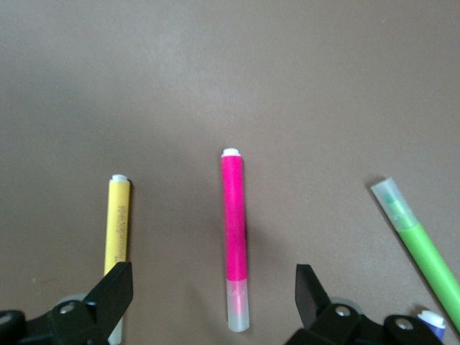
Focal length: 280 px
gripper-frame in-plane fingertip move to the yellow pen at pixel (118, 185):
left by 0.080m, then up by 0.049m
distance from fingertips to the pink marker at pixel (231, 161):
0.085m
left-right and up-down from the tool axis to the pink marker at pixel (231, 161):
right by 0.009m, then up by 0.069m
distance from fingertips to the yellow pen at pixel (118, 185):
0.112m
